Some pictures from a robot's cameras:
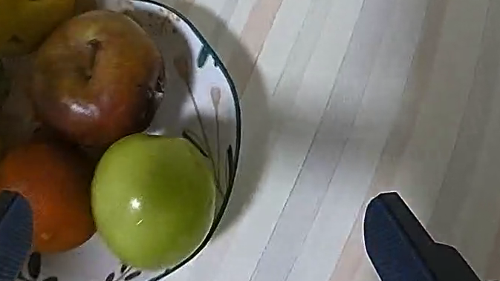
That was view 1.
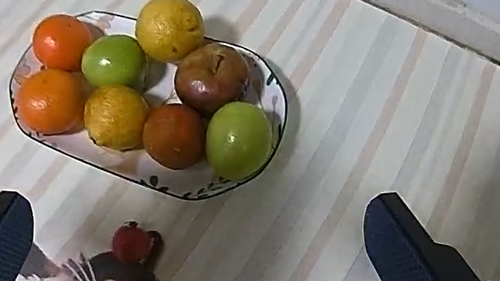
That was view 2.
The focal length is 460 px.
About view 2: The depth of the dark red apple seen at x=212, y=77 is 38.2 cm.
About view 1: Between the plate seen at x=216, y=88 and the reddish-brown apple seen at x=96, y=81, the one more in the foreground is the reddish-brown apple.
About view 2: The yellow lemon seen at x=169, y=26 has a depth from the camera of 39.6 cm.
